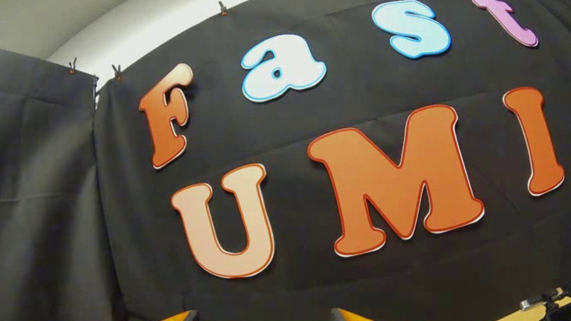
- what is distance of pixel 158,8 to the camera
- 119 cm.
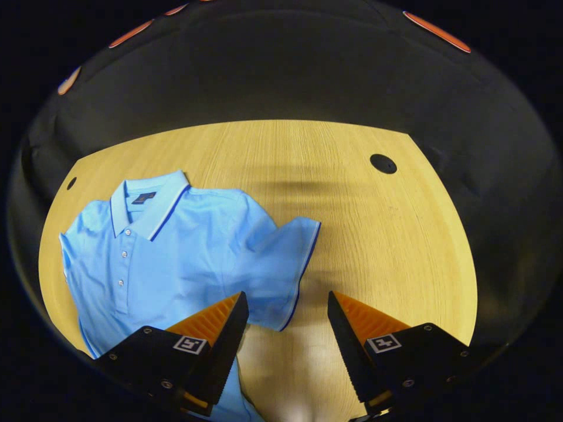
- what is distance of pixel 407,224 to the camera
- 22 cm.
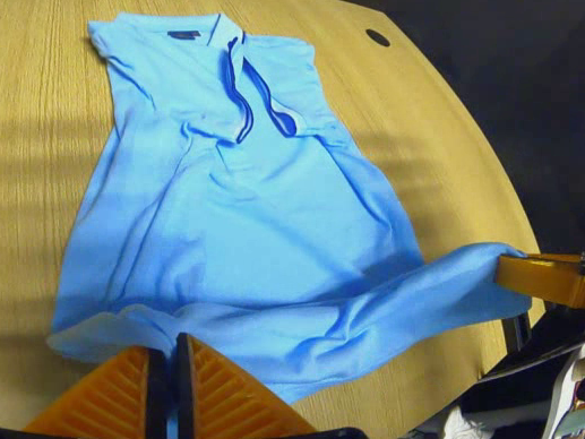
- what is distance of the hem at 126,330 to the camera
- 15 cm.
